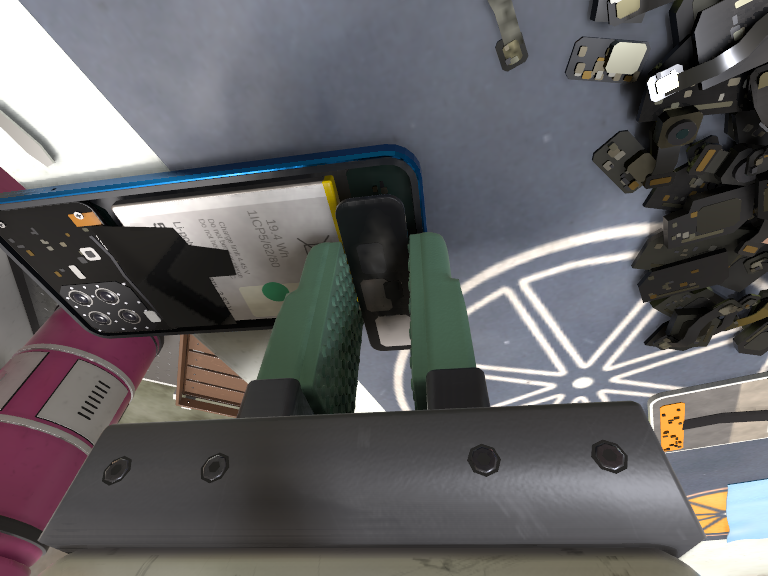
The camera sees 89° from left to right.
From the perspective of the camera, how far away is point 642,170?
123 mm

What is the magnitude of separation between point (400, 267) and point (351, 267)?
0.016m

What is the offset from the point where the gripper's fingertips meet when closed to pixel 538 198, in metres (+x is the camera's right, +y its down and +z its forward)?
(0.054, -0.029, 0.004)

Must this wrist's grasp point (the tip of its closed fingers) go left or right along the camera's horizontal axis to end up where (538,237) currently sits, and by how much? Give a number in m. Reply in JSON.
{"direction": "right", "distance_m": 0.058}

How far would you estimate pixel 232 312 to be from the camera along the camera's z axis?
0.170 m

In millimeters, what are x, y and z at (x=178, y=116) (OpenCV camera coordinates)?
(-63, -53, 120)

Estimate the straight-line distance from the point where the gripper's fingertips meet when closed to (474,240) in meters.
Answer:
0.042

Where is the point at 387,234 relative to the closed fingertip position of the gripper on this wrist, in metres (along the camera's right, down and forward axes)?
(0.001, -0.014, -0.015)

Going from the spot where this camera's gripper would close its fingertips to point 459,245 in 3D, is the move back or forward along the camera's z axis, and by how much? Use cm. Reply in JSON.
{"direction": "forward", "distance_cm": 1.9}

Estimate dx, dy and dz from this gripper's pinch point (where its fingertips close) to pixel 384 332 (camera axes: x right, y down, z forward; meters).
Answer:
(0.000, 0.018, 0.015)

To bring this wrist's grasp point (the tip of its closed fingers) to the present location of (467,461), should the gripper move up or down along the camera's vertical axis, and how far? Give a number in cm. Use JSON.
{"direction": "down", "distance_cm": 2.8}

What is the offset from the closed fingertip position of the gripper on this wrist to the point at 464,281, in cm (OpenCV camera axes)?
(3.4, -0.1, 3.1)

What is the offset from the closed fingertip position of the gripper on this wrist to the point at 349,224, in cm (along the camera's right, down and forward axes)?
(-1.0, -1.7, -1.7)

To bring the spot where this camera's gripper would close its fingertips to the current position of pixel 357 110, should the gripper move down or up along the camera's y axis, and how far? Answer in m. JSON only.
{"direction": "up", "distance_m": 0.052}

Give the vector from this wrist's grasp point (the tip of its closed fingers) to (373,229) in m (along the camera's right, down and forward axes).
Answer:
(-0.003, -0.016, -0.016)

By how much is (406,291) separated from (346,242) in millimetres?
28

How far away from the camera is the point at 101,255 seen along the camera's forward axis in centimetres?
15.2

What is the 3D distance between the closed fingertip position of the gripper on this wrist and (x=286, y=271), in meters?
0.043

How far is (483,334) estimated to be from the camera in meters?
0.185

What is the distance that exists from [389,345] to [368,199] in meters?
0.064
